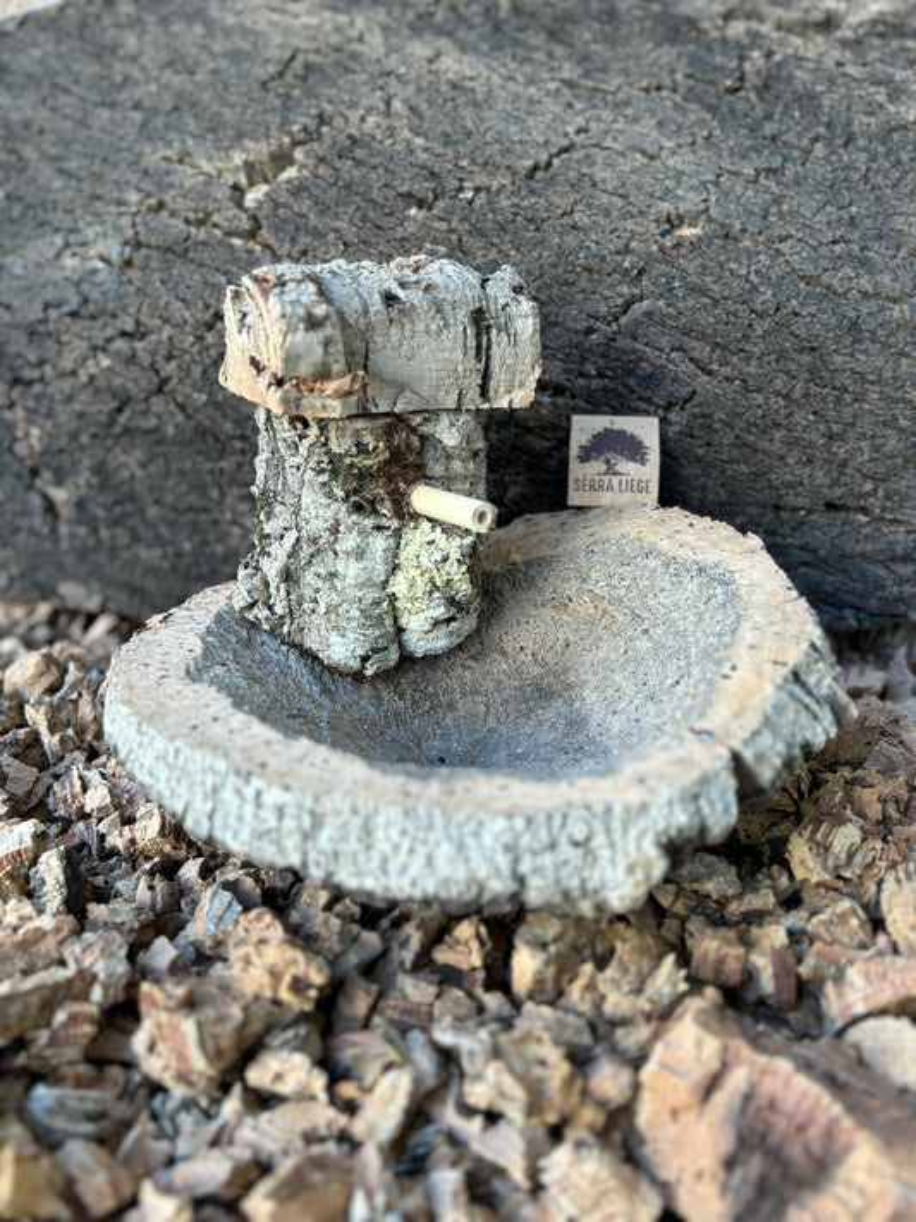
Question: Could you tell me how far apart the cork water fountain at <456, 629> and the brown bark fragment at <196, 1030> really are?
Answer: About 0.143 m apart.

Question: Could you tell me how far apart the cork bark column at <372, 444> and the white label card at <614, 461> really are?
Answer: About 0.109 m apart.

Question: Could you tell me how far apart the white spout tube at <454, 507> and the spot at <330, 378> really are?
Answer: About 0.048 m apart.

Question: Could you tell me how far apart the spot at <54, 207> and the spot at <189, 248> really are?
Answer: About 0.054 m apart.

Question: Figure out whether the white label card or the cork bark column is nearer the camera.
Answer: The cork bark column is closer to the camera.

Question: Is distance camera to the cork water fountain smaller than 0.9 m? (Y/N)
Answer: Y.

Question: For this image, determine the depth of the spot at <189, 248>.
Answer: It's roughly 0.507 m from the lens.

